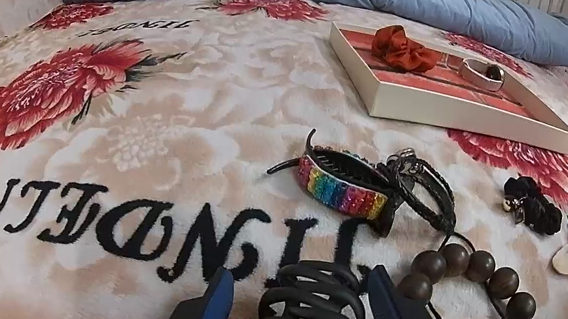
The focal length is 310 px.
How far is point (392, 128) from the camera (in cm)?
26.3
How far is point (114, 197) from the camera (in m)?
0.166
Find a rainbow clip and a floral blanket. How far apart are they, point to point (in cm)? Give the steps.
Rainbow clip: at (342, 186), depth ≈ 17.4 cm
Floral blanket: at (100, 159), depth ≈ 18.8 cm
Offset across the image ≈ 17.0 cm
Depth offset = 18.8 - 17.4 = 1.4 cm
Straight-line distance = √(offset across the image² + depth offset²) = √(17.0² + 1.4²) = 17.1 cm
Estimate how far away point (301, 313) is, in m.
0.089
